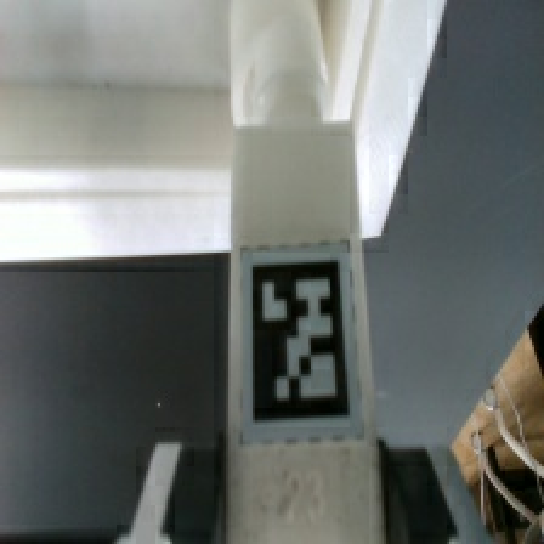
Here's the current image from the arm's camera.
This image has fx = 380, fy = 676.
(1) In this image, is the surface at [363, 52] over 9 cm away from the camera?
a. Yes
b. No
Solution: a.
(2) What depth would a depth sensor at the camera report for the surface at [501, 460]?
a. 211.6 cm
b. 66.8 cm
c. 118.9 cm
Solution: a.
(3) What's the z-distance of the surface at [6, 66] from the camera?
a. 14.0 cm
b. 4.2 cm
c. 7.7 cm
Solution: a.
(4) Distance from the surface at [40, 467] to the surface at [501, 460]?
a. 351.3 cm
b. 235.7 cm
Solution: b.
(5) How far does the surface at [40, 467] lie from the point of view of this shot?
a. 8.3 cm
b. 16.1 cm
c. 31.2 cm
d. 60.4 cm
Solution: c.
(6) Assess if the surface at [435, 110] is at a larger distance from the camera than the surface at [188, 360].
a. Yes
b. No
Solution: b.
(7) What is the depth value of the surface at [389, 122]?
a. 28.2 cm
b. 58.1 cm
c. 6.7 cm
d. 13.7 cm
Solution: d.
